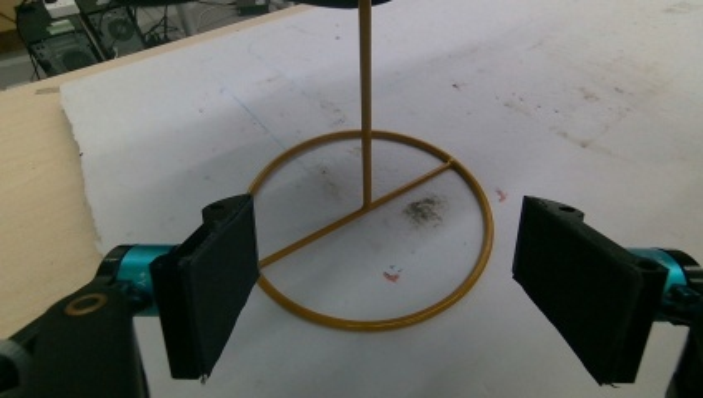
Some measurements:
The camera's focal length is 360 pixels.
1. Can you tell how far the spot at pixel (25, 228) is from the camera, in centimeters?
25.8 cm.
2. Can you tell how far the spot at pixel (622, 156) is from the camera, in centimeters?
27.0 cm.
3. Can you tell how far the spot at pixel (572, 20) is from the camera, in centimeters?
43.2 cm.
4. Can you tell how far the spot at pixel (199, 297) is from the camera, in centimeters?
6.9 cm.
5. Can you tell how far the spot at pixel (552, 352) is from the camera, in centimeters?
17.7 cm.
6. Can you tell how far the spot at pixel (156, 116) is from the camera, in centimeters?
32.0 cm.
